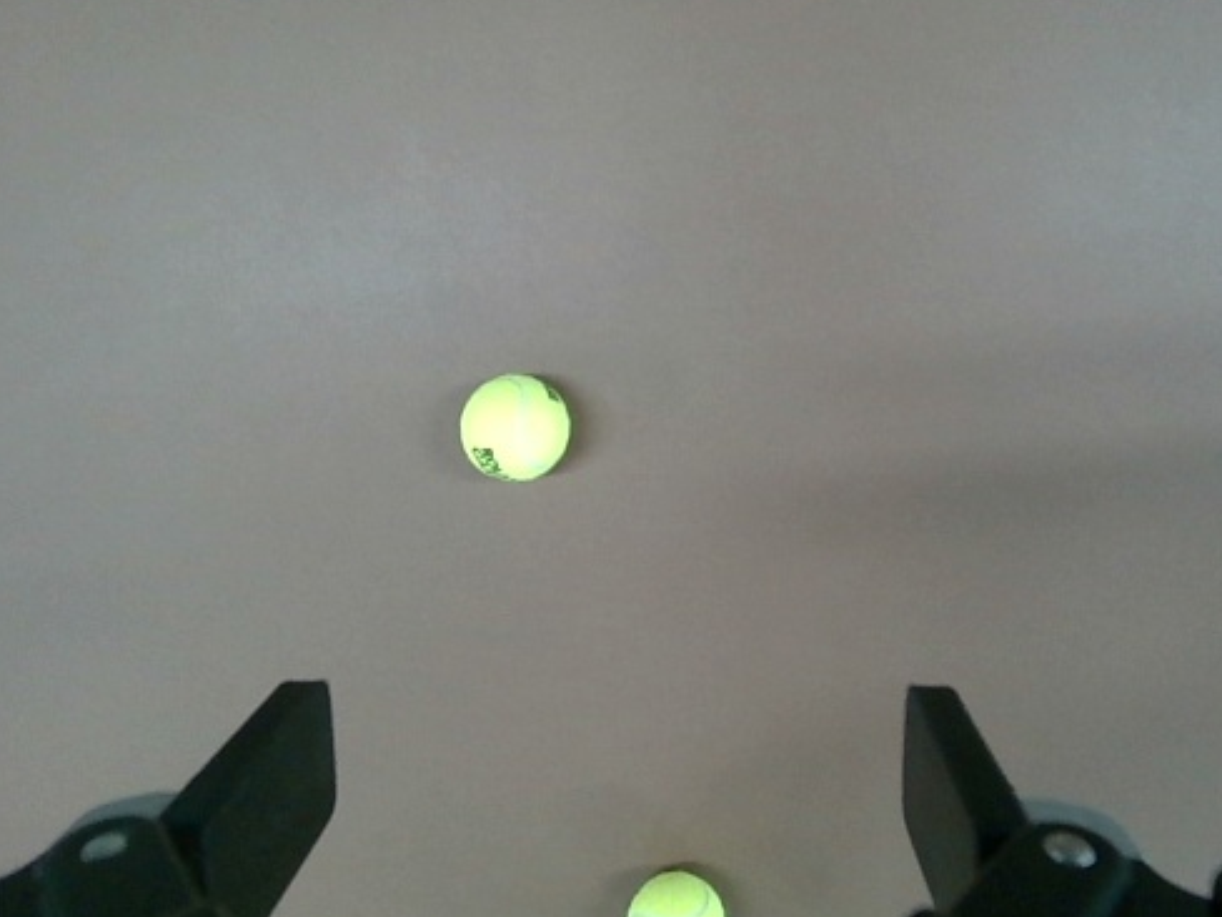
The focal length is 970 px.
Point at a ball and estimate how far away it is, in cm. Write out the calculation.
Location: (517, 419)
Edges: (462, 427), (569, 427)
Apparent size = 569 - 462 = 107 px
Real size ≈ 6.7 cm
Depth = focal length × real size / apparent size = 970 × 6.7 / 107 = 60.7 cm
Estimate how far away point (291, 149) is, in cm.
63.5
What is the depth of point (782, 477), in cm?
65.3
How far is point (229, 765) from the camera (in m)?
0.125
